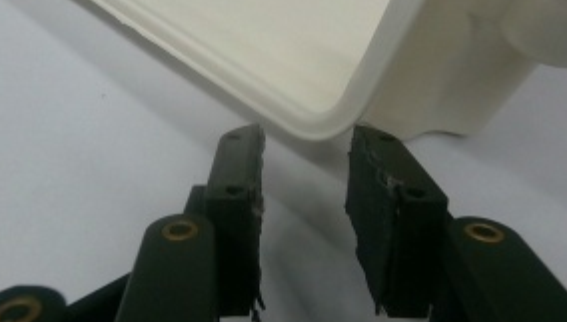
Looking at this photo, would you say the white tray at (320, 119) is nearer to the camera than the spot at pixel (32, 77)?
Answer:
yes
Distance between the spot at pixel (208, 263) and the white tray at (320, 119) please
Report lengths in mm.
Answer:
40 mm
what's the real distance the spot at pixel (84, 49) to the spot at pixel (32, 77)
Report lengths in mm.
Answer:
21 mm
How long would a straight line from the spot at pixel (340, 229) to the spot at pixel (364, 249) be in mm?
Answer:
36 mm
